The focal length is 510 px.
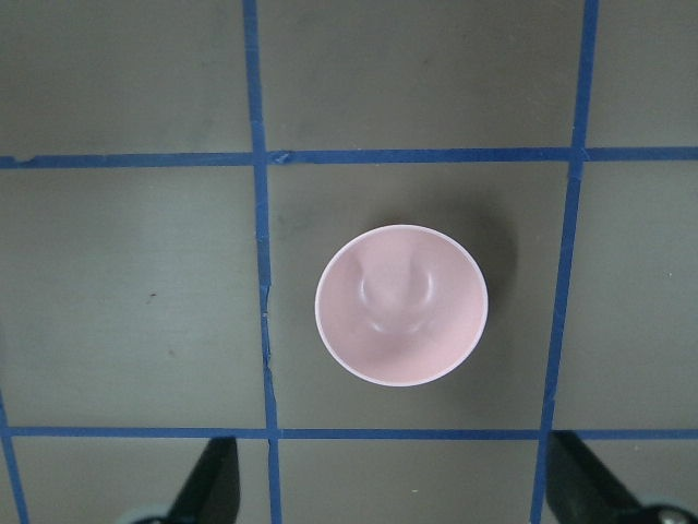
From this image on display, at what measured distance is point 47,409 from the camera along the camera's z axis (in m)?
0.440

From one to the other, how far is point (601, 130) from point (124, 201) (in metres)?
0.358

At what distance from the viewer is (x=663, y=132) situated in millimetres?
363

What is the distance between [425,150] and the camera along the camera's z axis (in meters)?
0.372

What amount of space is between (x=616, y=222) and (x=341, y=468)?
30.6 cm

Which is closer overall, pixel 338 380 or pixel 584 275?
pixel 584 275

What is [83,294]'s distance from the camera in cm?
41.0

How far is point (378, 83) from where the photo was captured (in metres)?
0.361

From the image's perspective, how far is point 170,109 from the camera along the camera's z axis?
1.213 feet

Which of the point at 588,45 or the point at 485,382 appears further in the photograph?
the point at 485,382

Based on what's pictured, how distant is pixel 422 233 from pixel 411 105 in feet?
0.308

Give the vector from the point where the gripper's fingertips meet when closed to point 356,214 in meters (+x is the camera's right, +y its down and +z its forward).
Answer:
(-0.008, -0.096, 0.227)

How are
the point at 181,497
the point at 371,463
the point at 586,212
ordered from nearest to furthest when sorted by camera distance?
1. the point at 181,497
2. the point at 586,212
3. the point at 371,463

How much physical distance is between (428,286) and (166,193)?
213 mm

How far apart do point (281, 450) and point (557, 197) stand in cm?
31.1

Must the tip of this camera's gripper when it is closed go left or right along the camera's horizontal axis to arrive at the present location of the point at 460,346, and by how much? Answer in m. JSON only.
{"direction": "right", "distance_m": 0.067}

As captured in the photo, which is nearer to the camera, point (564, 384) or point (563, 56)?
point (563, 56)

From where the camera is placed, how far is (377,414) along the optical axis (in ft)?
1.422

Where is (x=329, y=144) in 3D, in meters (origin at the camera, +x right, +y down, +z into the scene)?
(-0.015, -0.088, 0.373)

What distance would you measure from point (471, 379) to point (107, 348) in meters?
0.305

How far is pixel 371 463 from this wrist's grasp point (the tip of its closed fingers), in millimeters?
309

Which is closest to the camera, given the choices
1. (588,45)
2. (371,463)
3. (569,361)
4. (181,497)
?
(181,497)

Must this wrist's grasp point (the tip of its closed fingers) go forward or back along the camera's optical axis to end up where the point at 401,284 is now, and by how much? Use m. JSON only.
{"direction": "forward", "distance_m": 0.236}

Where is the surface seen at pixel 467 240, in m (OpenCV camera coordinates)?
(0.090, -0.018, 0.391)

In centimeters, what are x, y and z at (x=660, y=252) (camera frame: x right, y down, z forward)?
(23.7, -0.9, 38.7)

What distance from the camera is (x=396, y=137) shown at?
1.215ft

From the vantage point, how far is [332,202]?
385mm
